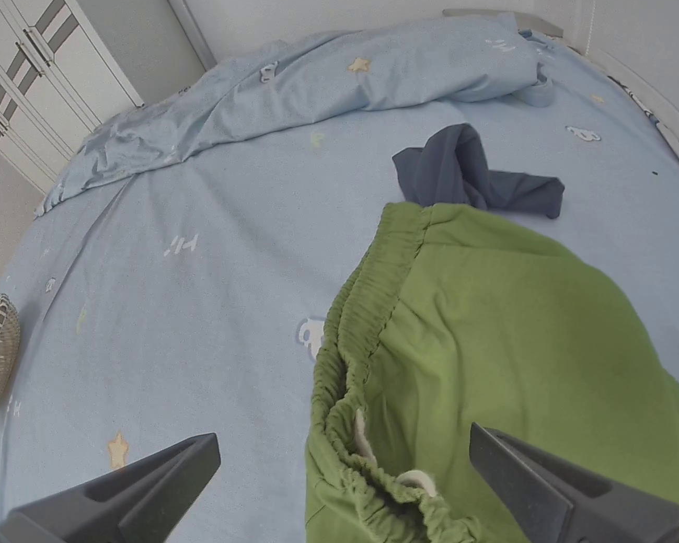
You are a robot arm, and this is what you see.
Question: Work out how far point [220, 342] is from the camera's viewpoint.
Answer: 21.8 cm

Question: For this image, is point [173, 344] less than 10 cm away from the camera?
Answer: no

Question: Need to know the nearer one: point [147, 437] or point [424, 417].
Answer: point [424, 417]

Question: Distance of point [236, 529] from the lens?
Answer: 13.1 cm

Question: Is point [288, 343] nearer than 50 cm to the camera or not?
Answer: yes

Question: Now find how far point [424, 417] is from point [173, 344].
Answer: 22.8 cm

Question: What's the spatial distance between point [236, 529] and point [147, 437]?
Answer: 11.6 cm

